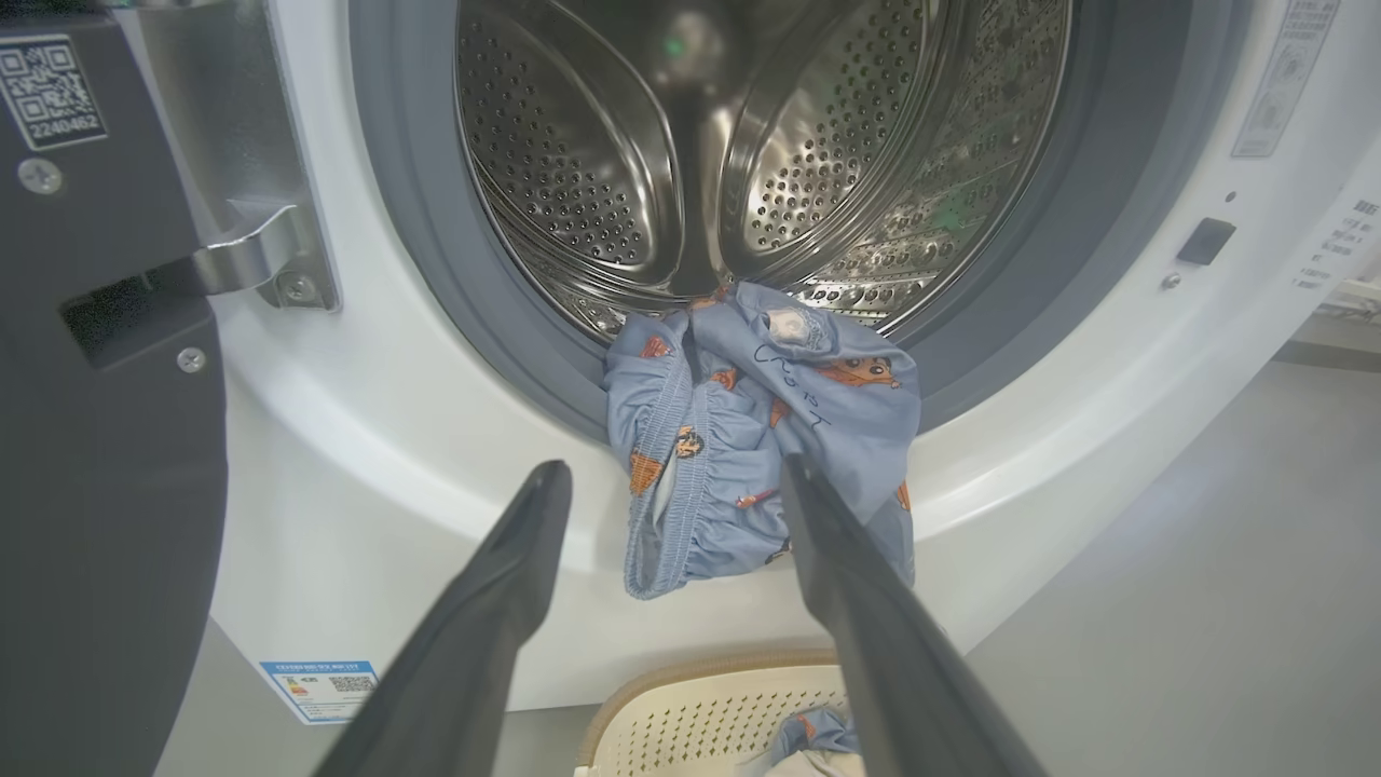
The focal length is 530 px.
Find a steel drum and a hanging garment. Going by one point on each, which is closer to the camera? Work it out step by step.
Steel drum: pixel (647, 141), depth ~ 52.9 cm
Hanging garment: pixel (756, 432), depth ~ 25.2 cm
Depths: 25.2 < 52.9
Answer: hanging garment
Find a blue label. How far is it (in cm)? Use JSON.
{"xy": [317, 685], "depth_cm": 32.5}
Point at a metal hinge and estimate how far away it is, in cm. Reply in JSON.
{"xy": [249, 260], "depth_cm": 16.1}
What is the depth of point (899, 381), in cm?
29.0
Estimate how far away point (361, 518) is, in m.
0.240
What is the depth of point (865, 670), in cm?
6.6
